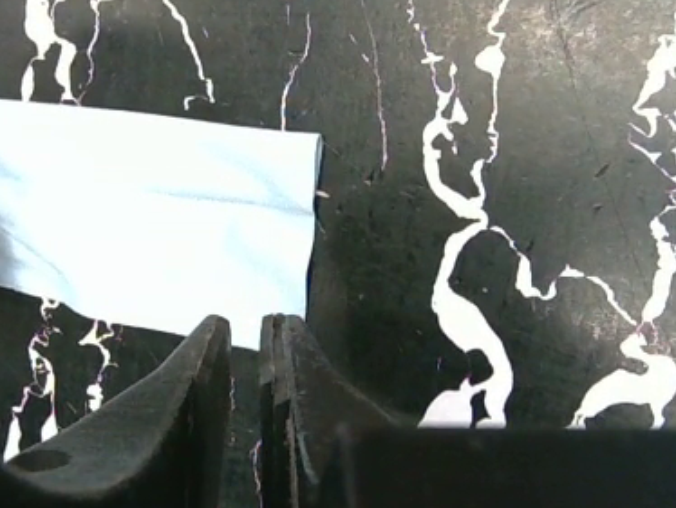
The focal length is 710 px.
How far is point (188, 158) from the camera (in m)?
0.21
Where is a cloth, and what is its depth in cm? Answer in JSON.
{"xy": [143, 221], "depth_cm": 22.3}
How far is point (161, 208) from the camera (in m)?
0.22
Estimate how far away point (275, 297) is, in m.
0.21
